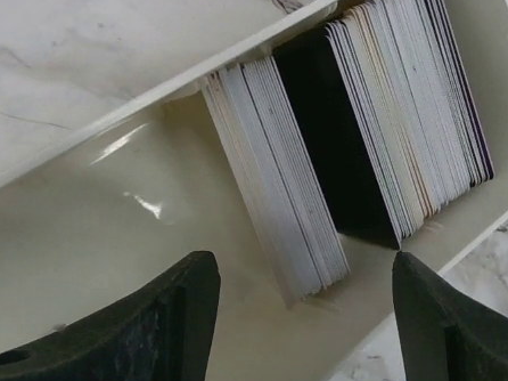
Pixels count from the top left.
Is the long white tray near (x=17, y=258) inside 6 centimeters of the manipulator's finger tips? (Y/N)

N

